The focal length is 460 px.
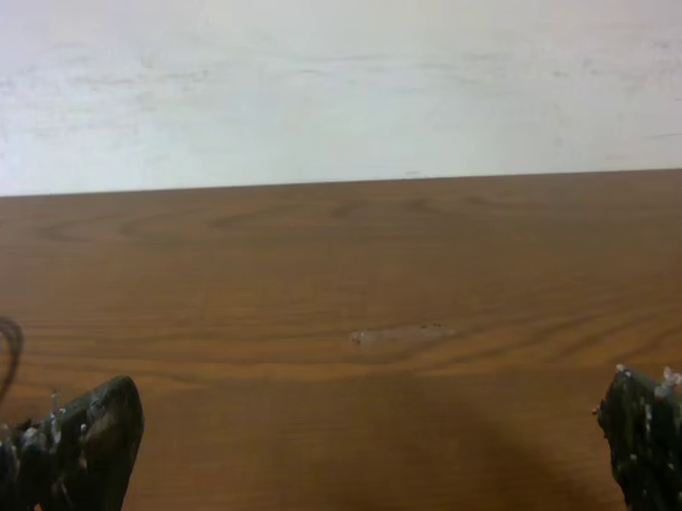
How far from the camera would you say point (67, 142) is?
1.884 ft

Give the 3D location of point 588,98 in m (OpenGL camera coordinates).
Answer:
(0.301, 0.190, -0.540)

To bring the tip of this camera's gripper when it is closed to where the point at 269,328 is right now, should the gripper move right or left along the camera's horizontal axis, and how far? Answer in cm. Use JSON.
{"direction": "left", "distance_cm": 6.1}

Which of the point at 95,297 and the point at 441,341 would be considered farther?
the point at 95,297

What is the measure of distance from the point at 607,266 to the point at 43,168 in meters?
0.656

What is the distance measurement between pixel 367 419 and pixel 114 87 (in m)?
0.478

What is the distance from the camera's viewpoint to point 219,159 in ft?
1.908

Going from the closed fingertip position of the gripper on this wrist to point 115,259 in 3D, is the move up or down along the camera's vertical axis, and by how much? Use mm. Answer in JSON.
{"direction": "up", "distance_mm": 31}

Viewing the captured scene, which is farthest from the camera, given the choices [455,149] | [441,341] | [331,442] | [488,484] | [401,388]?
[455,149]

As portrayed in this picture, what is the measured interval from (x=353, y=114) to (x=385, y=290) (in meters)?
0.250

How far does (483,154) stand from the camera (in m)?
0.576

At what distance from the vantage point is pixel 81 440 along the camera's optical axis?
0.077 m

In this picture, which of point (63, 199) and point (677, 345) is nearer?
point (677, 345)

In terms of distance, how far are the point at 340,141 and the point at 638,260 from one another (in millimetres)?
350

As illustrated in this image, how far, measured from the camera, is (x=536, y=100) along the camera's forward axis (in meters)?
0.541

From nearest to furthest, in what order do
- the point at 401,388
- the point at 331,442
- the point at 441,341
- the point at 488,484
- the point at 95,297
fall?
the point at 488,484 < the point at 331,442 < the point at 401,388 < the point at 441,341 < the point at 95,297

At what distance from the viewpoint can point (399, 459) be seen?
0.266 meters

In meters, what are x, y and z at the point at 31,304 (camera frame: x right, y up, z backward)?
(-0.269, -0.043, -0.413)

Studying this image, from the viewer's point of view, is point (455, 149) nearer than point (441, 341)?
No

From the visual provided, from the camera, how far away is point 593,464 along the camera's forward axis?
0.254 metres

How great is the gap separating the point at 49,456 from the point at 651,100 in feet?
2.198

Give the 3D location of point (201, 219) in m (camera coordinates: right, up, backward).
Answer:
(-0.158, 0.041, -0.533)

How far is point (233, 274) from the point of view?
0.437 metres

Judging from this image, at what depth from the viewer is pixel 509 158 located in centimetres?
57.8

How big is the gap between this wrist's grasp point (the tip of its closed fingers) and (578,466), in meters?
0.224

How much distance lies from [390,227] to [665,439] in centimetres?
42.5

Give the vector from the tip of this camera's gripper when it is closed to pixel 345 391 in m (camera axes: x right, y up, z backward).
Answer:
(-0.001, -0.057, -0.217)
